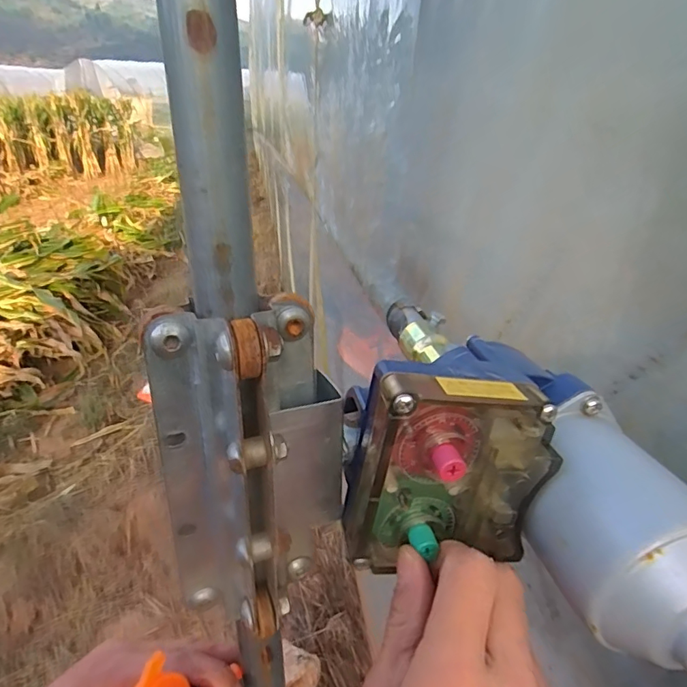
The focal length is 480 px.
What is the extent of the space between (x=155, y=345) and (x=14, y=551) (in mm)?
2138

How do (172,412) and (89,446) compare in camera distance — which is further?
(89,446)

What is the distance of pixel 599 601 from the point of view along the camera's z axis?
0.572 ft

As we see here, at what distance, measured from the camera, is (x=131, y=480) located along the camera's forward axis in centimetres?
211.8

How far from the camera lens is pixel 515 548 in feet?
0.73

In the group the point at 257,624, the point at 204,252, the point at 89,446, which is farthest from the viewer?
the point at 89,446

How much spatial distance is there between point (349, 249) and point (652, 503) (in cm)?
51.2

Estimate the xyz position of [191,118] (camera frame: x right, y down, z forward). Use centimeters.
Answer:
(-4.9, -7.2, 15.5)

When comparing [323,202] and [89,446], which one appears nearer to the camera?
[323,202]

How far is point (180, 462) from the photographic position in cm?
20.7

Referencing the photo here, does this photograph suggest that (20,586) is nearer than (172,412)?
No

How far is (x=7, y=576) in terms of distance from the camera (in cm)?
169.2

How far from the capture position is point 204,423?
20.3 cm

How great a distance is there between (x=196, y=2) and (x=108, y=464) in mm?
2477

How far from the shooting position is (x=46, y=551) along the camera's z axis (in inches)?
68.06

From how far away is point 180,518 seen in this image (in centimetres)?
22.1

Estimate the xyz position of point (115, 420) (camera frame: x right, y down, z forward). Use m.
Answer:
(-1.265, 0.429, 2.670)

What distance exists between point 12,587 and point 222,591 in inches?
75.92

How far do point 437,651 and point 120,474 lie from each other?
232.8 cm

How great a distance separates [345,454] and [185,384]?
3.32 inches

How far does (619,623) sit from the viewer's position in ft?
0.57

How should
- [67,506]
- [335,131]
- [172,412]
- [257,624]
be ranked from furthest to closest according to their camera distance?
1. [67,506]
2. [335,131]
3. [257,624]
4. [172,412]

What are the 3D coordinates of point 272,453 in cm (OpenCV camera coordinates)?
(-2.8, 4.4, 19.0)
